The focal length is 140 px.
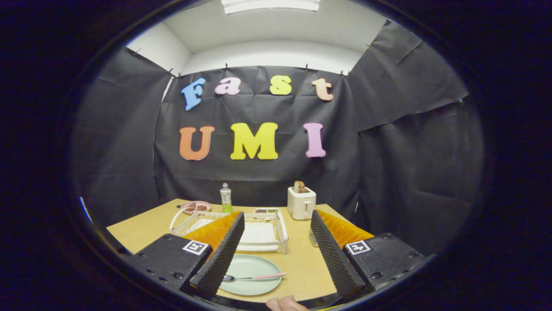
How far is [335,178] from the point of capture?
1068 mm

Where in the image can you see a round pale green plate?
(254, 285)

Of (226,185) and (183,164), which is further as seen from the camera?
(183,164)

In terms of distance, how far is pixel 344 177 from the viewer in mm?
1054

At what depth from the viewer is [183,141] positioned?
919 mm

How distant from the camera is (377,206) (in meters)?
0.755

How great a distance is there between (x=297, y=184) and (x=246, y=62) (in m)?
1.448

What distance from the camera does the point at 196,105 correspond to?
3.119 feet

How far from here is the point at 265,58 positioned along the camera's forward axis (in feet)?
3.631

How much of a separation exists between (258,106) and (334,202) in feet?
3.588

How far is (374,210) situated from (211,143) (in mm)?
1354

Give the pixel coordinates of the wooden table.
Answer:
(302, 268)

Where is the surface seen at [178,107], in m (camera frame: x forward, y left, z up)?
(0.914, 0.922, 0.536)

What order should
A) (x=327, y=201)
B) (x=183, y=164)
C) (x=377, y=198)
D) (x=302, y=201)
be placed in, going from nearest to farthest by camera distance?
1. (x=302, y=201)
2. (x=377, y=198)
3. (x=183, y=164)
4. (x=327, y=201)

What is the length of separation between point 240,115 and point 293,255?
3.465ft

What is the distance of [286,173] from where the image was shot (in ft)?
3.352

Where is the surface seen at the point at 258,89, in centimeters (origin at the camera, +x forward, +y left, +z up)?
(103.0, 18.2, 67.3)

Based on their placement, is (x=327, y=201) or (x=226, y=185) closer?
(x=226, y=185)

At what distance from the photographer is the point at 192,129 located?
94.1 centimetres

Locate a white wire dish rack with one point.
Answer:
(262,233)
